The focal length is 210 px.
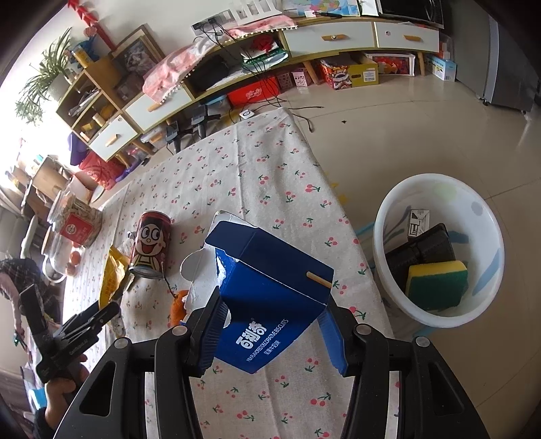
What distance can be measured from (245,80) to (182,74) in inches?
13.47

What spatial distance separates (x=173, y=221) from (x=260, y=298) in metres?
0.26

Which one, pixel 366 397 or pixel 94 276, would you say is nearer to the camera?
pixel 366 397

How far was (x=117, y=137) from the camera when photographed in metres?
0.91

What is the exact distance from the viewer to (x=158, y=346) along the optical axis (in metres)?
0.06

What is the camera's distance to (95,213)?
1.294 ft

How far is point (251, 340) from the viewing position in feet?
0.37

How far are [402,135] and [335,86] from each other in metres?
0.47

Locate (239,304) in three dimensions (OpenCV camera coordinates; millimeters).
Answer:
(-16, 34, 101)

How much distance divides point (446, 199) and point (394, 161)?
448 millimetres

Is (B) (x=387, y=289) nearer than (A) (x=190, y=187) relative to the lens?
Yes

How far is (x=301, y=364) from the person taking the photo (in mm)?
164

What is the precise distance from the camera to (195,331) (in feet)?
0.25

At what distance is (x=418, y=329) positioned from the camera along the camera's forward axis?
0.28 metres

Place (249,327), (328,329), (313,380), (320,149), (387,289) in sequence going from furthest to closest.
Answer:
(320,149)
(387,289)
(313,380)
(249,327)
(328,329)

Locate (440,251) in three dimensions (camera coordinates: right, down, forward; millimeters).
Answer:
(218, 18, 205)

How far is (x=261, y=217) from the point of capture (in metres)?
0.24
